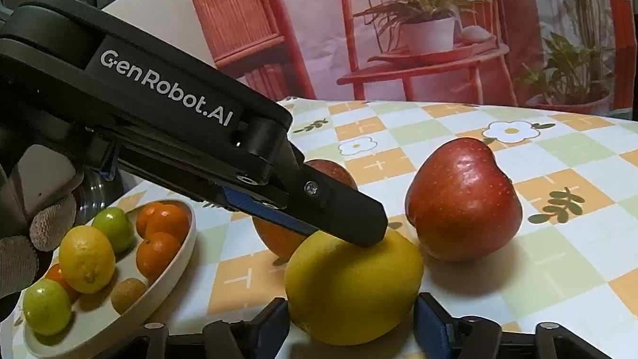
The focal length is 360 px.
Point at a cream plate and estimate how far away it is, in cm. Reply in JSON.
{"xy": [86, 329], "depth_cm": 21.5}
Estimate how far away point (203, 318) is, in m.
0.205
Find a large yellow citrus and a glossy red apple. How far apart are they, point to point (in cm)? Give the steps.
Large yellow citrus: pixel (348, 295), depth ≈ 12.2 cm
Glossy red apple: pixel (461, 204), depth ≈ 15.7 cm
Gap in the image plane ≈ 6.1 cm
Depth gap = 15.7 - 12.2 = 3.5 cm
Distance = √(gap in the image plane² + depth gap²) = √(6.1² + 3.5²) = 7.0 cm
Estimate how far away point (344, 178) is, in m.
0.205
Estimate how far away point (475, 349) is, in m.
0.079
